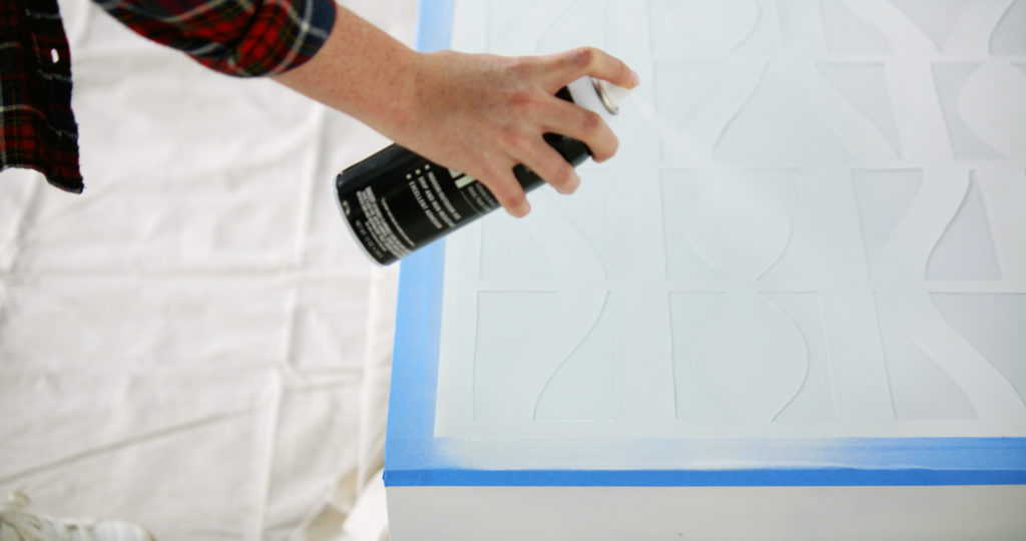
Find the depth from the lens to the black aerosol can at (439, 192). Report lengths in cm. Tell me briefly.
Roughly 72.6 cm from the viewpoint.
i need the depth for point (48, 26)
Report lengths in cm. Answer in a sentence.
Its depth is about 71.0 cm.
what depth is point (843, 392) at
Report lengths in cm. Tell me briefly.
About 84.5 cm from the camera.
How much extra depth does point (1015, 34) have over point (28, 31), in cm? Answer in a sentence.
That's about 31.8 cm.
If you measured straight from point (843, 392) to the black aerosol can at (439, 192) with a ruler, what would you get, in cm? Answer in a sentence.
I'd say 32.6 cm.
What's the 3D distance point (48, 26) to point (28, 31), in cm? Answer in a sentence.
I'd say 1.2 cm.
